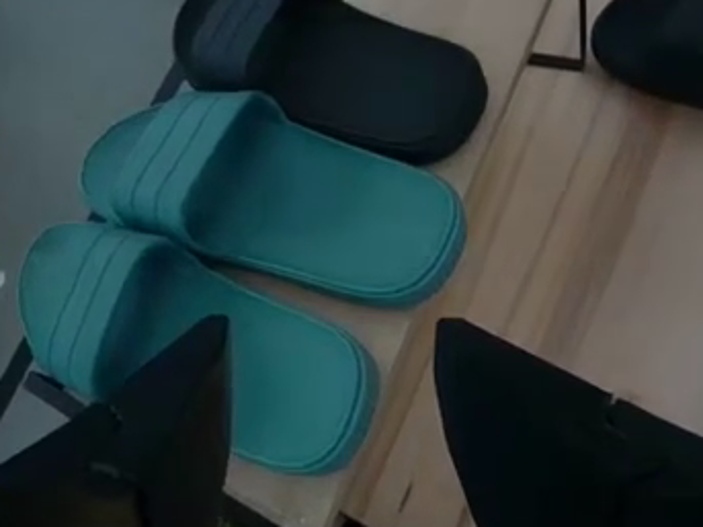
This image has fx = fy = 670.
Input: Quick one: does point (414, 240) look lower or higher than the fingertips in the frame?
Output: Higher.
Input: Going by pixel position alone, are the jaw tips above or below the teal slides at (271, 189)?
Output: Below.
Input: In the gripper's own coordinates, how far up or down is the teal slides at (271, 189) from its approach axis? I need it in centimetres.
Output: 5.4 cm down.
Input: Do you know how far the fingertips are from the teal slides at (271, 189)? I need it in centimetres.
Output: 29.5 cm.
